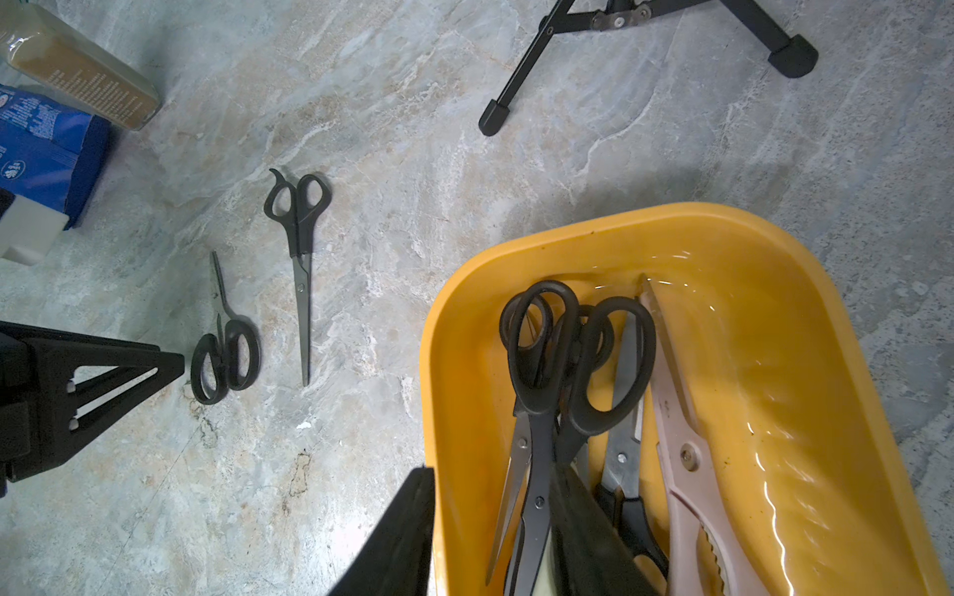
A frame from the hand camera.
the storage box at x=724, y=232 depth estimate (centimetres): 13.7
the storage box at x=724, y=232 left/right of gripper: right
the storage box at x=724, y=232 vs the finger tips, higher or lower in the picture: higher
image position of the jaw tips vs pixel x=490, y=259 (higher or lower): lower
